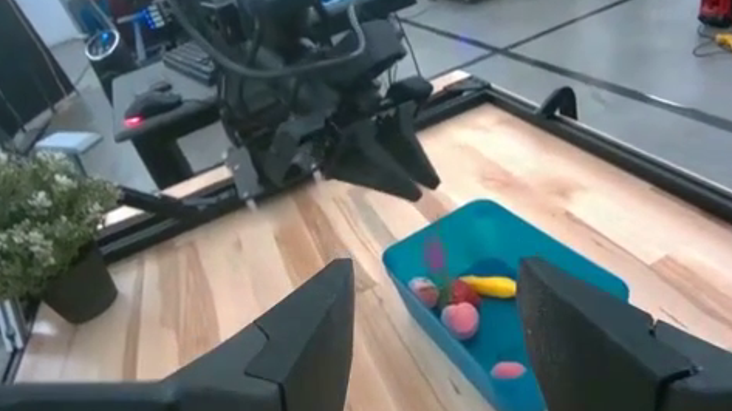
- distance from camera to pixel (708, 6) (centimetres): 282
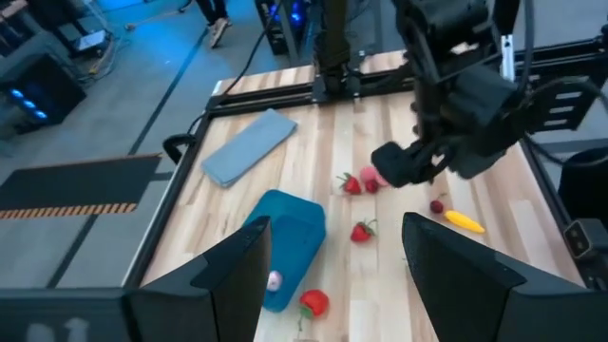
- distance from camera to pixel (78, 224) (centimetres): 199
